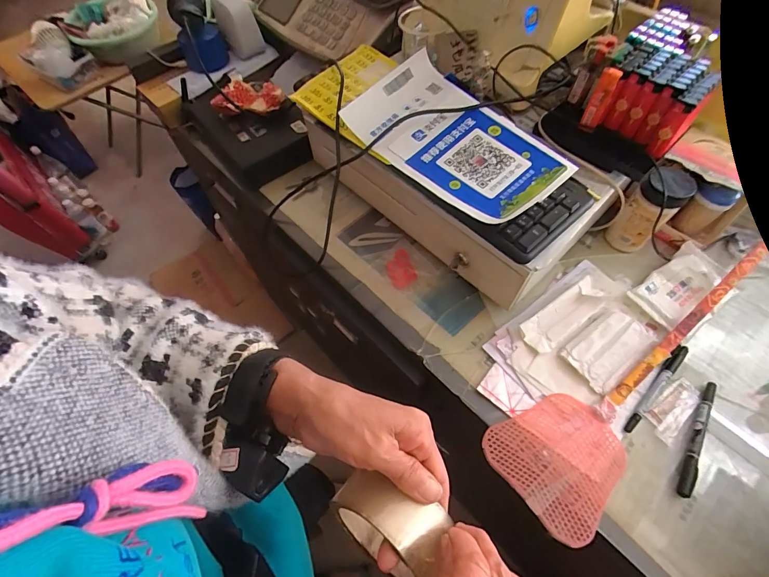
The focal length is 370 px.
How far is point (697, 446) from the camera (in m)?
0.402
